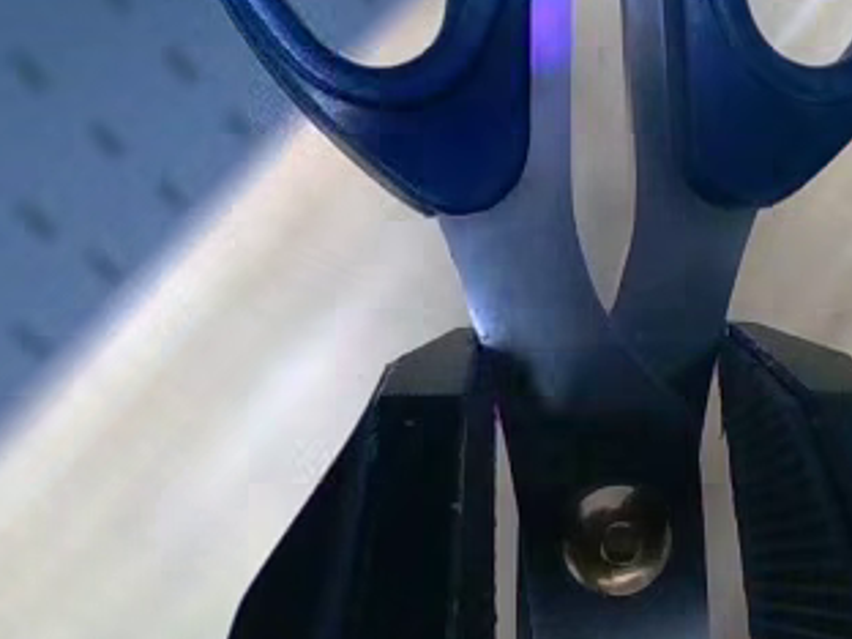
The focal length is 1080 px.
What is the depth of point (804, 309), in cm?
21.5
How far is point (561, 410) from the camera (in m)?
0.095
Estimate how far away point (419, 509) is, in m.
0.072
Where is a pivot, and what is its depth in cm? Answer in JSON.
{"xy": [613, 539], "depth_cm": 9.7}
